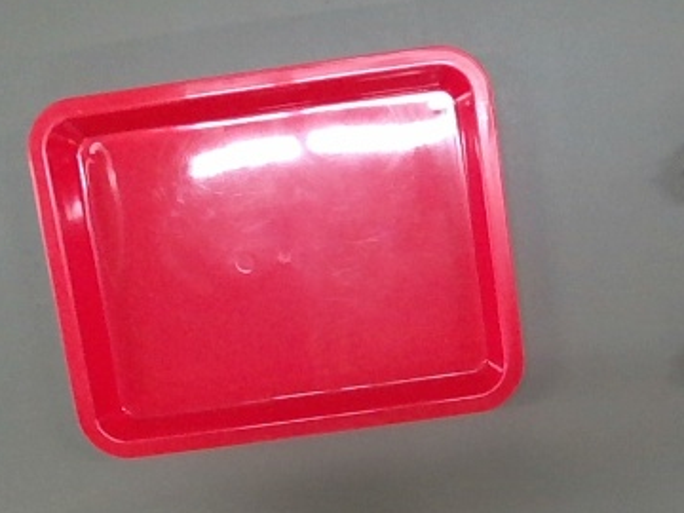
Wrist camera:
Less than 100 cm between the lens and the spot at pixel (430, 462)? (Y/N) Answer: Y
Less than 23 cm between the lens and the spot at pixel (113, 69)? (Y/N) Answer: N
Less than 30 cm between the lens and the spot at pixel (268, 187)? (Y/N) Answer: N
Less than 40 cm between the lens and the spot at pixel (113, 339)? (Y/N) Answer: N
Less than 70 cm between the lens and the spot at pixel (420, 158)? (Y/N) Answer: Y
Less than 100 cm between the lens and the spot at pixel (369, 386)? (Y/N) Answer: Y
